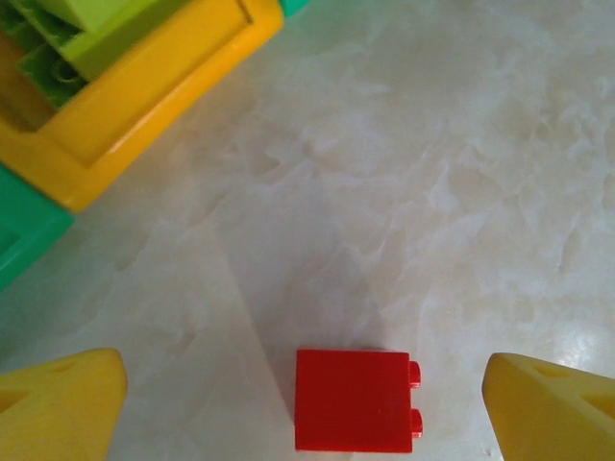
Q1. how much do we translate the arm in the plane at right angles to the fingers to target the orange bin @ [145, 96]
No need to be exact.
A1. Left: 61mm, then up: 56mm.

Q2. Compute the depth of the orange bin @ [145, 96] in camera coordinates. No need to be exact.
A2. About 143mm.

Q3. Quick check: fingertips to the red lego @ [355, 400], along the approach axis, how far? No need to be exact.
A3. About 19mm.

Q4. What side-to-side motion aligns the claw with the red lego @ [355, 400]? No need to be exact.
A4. Right: 17mm.

